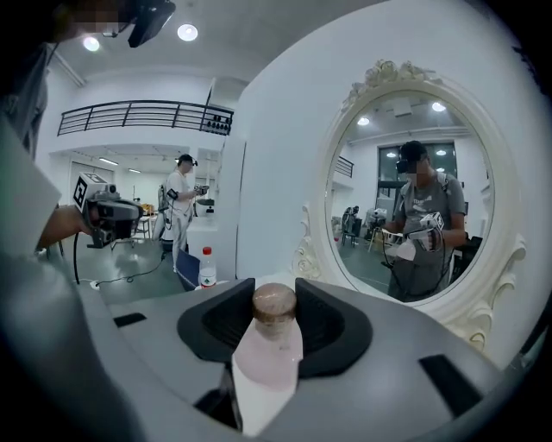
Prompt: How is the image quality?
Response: Fisheye distortion with dark corners, a bit soft

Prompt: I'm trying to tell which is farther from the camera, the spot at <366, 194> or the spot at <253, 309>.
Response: the spot at <366, 194>

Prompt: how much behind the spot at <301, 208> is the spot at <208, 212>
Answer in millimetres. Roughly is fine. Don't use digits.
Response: one thousand nine hundred ninety-two millimetres

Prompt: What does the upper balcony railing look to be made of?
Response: It seems to be made of dark metal.

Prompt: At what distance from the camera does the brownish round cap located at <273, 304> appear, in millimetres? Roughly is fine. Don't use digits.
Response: ninety-four millimetres

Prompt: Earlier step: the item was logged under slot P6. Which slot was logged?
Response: Slot P6

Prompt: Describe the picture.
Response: A fisheye view shows a gripper holding a small bottle with a round brownish cap, with an ornate white-framed mirror and people using handheld devices in a white room.

